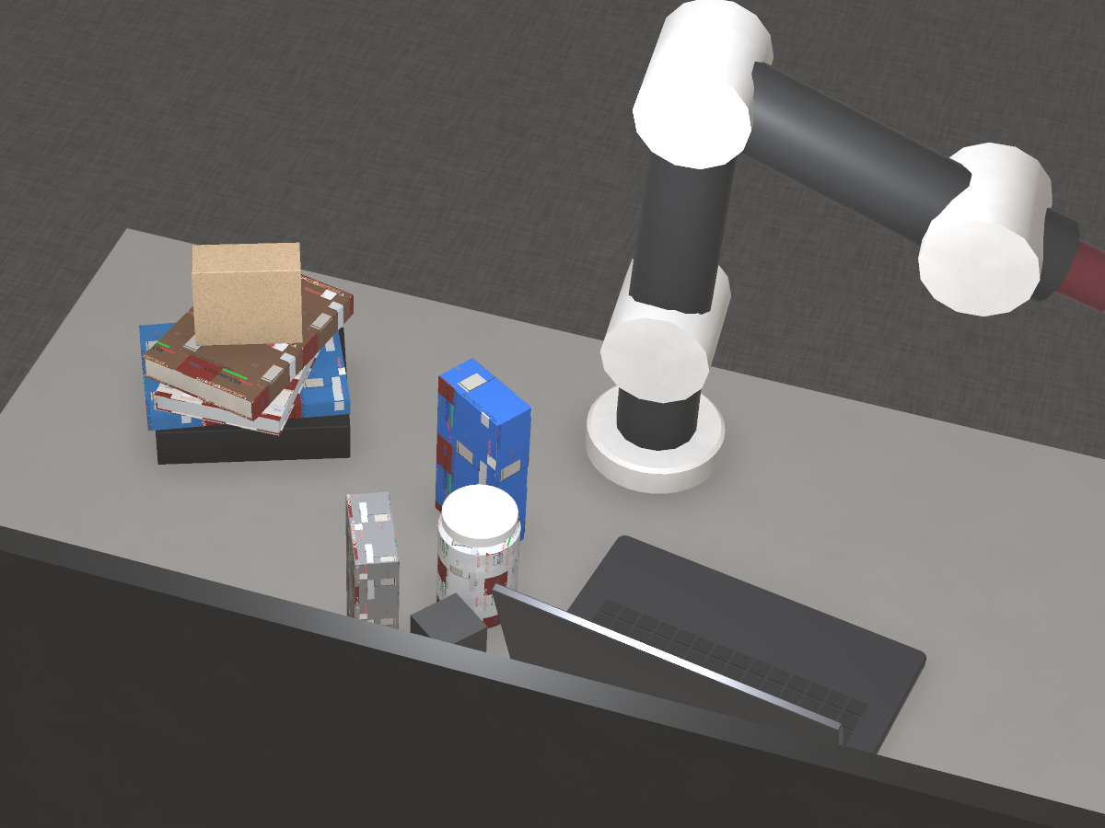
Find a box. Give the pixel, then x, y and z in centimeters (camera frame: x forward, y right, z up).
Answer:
[247, 293], at (250.3, -29.1, 11.4)

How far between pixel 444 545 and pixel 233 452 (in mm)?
302

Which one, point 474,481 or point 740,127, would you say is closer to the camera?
point 740,127

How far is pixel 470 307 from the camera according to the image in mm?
3954

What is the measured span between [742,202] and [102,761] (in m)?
2.51

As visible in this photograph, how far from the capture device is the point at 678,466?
255.5 centimetres

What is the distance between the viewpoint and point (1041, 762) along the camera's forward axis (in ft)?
7.71

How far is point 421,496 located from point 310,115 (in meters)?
1.84

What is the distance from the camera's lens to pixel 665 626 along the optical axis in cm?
243.1

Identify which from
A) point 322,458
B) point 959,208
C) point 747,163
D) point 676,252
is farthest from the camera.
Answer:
point 747,163

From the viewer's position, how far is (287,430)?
8.389ft

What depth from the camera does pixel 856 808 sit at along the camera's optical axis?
1.60 metres

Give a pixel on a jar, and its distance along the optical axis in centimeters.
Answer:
(478,547), 235.9 centimeters

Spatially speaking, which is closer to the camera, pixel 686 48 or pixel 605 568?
pixel 686 48

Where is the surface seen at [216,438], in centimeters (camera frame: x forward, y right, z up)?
(255.5, -32.6, -2.4)

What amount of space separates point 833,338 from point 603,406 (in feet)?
4.54

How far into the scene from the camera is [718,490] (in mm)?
2583

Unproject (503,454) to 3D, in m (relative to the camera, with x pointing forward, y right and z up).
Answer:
(2.414, -0.045, -0.037)

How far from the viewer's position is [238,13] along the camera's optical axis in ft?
14.71
